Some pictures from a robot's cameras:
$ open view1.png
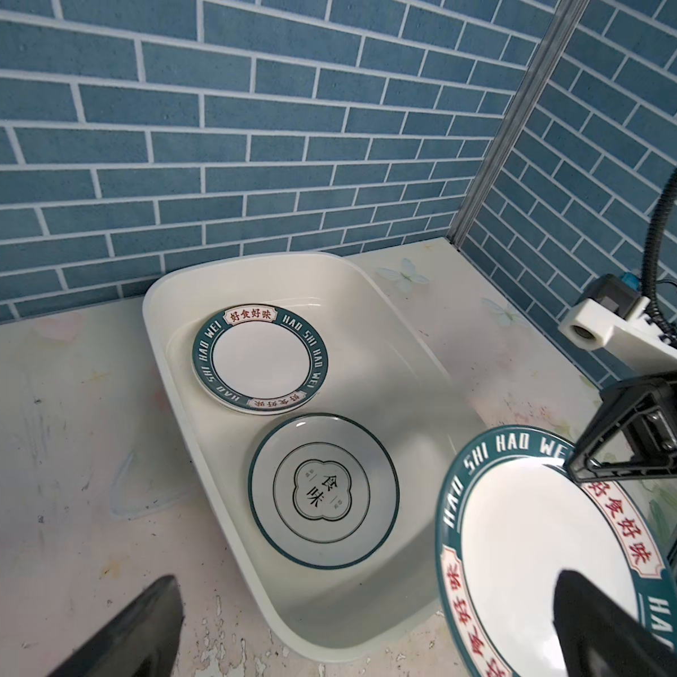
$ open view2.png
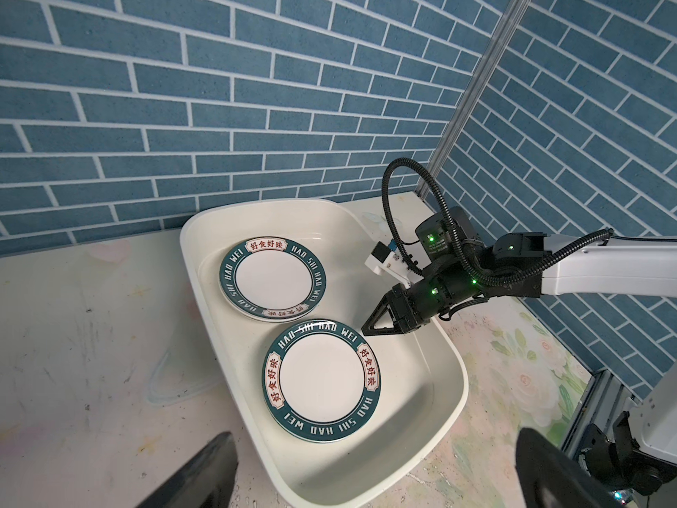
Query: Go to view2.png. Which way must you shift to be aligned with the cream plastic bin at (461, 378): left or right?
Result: right
